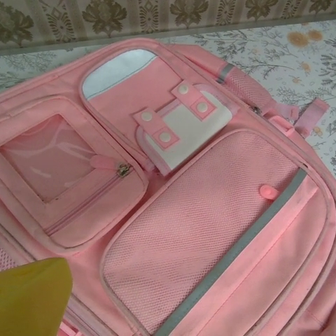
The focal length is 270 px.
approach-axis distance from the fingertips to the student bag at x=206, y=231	0.148 metres.
